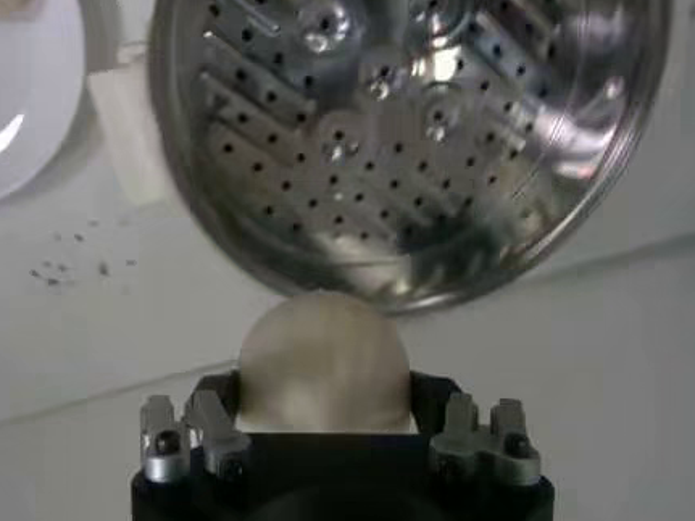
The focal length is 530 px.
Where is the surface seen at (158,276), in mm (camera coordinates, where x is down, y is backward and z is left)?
(17, -544, 201)

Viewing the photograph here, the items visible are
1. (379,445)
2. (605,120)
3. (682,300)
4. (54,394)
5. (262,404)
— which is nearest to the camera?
(379,445)

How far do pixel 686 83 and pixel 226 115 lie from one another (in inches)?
18.45

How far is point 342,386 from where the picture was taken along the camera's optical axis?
8.25 inches

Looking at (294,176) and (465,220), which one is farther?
(465,220)

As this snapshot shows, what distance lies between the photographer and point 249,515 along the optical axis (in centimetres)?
12.6

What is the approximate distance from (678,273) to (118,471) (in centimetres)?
66.5

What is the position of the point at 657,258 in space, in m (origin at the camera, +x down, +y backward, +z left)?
(-0.002, -0.651, -0.361)

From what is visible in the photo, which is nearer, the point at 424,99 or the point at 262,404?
the point at 262,404

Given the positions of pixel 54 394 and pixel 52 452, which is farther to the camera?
pixel 54 394

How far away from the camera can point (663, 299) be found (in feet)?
2.13

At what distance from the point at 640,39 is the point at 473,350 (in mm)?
374

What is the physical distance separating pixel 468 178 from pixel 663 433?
0.964 feet

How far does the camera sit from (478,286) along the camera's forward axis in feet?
1.16

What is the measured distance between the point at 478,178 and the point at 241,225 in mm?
173

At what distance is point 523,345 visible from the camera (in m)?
0.60

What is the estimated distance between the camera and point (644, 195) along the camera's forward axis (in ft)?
1.98

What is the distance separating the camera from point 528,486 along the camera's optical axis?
148 millimetres

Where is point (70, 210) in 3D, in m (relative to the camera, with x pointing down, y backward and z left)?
(-0.049, -0.496, 0.273)

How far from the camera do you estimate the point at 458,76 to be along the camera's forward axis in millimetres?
356

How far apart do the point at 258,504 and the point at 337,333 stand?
0.311ft

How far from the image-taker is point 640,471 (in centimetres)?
44.7

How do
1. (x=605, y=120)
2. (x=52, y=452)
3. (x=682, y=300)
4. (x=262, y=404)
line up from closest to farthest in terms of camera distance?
(x=262, y=404) < (x=605, y=120) < (x=52, y=452) < (x=682, y=300)
